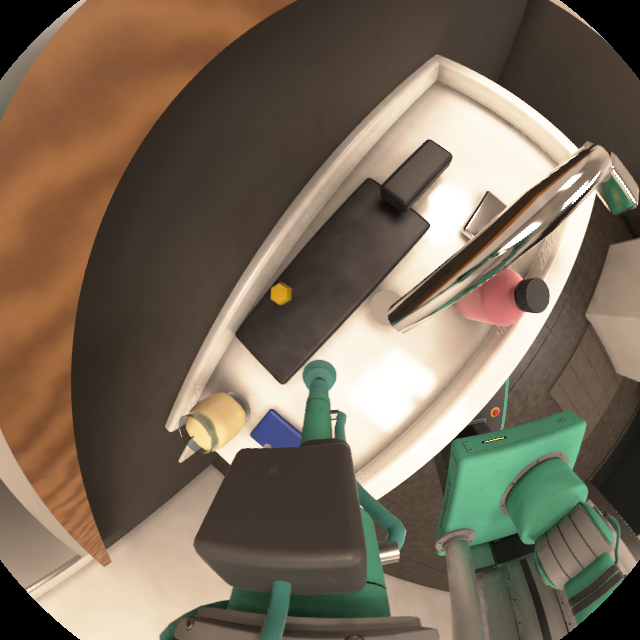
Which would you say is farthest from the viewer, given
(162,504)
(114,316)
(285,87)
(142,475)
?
(162,504)

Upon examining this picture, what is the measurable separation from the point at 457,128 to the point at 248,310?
0.52 meters

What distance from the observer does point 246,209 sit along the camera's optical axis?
10.10 inches

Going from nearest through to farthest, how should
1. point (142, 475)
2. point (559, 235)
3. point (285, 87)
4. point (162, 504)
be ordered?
point (285, 87)
point (559, 235)
point (142, 475)
point (162, 504)

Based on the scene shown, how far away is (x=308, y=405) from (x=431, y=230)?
0.32m

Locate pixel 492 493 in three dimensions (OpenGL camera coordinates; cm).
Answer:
(32.0, -32.2, -28.2)

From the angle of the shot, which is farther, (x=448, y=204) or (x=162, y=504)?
(x=162, y=504)

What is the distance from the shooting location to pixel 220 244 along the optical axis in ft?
0.86

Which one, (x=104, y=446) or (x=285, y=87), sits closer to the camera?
(x=285, y=87)

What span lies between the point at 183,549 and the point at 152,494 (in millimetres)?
672

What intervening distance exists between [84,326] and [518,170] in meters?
0.66

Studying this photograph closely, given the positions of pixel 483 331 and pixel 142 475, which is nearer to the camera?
pixel 483 331

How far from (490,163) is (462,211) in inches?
5.12

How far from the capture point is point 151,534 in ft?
2.51

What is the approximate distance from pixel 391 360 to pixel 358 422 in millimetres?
123

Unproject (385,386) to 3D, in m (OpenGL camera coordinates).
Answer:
(0.106, -0.107, -0.370)

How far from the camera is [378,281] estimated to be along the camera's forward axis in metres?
0.34

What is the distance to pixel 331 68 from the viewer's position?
0.16 metres

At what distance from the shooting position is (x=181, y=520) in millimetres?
991

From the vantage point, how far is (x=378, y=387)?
37.3 cm

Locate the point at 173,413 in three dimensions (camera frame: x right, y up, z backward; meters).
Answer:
(-0.312, -0.199, -0.421)

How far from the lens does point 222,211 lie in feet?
0.74

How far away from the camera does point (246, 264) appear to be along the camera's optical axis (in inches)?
13.47
